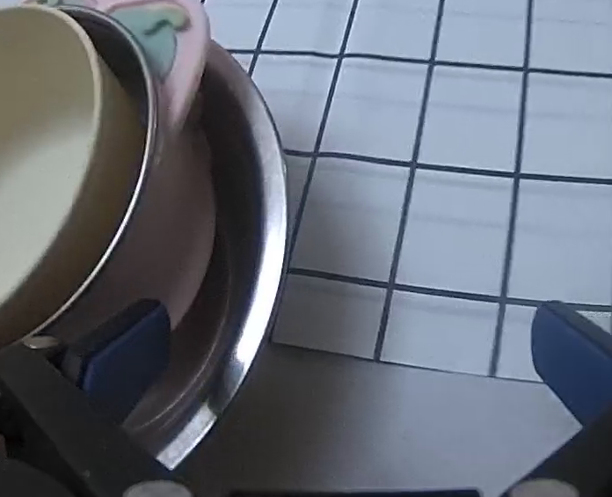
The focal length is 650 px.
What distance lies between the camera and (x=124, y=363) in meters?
0.113

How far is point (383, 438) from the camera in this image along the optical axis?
210mm

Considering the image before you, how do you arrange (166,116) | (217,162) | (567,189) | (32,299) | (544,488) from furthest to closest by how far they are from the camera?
(567,189), (217,162), (166,116), (32,299), (544,488)

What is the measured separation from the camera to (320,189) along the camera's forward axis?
0.249 meters

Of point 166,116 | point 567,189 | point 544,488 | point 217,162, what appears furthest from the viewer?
point 567,189

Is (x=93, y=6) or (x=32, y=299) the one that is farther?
(x=93, y=6)

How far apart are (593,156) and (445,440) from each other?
11.6 cm

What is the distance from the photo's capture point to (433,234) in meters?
0.232

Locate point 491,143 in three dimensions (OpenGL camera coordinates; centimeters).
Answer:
(7.0, 3.9, -23.8)

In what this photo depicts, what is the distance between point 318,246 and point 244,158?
0.056m

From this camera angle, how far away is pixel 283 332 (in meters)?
0.232

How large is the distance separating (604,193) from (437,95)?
0.253ft

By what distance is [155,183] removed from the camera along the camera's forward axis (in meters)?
0.169

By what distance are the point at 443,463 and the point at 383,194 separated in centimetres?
10.0

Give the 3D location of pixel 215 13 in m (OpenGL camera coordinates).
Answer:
(-0.044, 0.111, -0.297)

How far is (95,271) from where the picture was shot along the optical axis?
0.145 meters

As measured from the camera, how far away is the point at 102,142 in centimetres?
15.8

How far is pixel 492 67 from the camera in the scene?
0.250 m

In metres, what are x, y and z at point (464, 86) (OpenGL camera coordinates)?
(0.063, 0.064, -0.250)

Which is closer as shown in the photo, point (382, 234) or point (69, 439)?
point (69, 439)

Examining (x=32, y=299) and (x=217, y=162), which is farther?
(x=217, y=162)

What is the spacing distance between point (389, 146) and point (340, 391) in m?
0.095

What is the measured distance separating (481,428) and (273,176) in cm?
10.5
